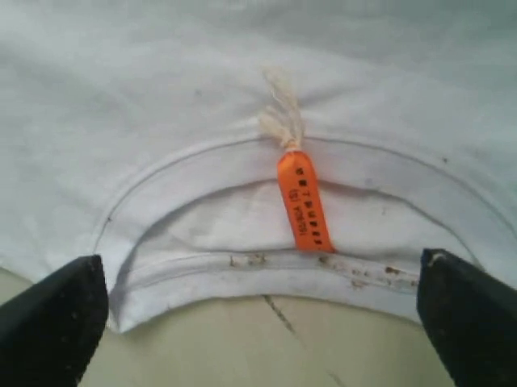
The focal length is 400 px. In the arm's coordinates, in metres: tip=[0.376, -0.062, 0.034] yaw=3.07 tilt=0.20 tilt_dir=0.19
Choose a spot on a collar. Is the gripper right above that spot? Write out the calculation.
Collar: at (242, 283)
Where the gripper would land: (282, 211)
Offset right in the image: about -0.016 m
Offset up in the image: about -0.038 m
Image right, in the arm's axes = (cos(yaw), sin(yaw)) = (cos(3.07), sin(3.07)) = (-0.997, 0.072)
Image up, in the arm's axes = (-sin(yaw), cos(yaw)) = (-0.072, -0.997)
Move = offset right * image right + offset up * image up = -0.016 * (-0.997, 0.072) + (-0.038) * (-0.072, -0.997) = (0.019, 0.037) m
Goal = tip + move = (0.376, -0.062) + (0.019, 0.037) = (0.395, -0.025) m
Distance to move = sqrt(0.019^2 + 0.037^2) = 0.042 m
Lined up (within 0.02 m)? 0.042 >= 0.02, so no
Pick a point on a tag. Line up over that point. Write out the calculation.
Tag: at (304, 201)
Where the gripper would land: (282, 211)
Offset right in the image: about 0.009 m
Offset up in the image: about 0.011 m
Image right, in the arm's axes = (cos(yaw), sin(yaw)) = (cos(3.07), sin(3.07)) = (-0.997, 0.072)
Image up, in the arm's axes = (-sin(yaw), cos(yaw)) = (-0.072, -0.997)
Move = offset right * image right + offset up * image up = 0.009 * (-0.997, 0.072) + 0.011 * (-0.072, -0.997) = (-0.010, -0.010) m
Goal = tip + move = (0.376, -0.062) + (-0.010, -0.010) = (0.366, -0.072) m
Distance to move = sqrt((-0.010)^2 + (-0.010)^2) = 0.014 m
Lined up before moving (within 0.02 m)? 0.014 < 0.02, so yes
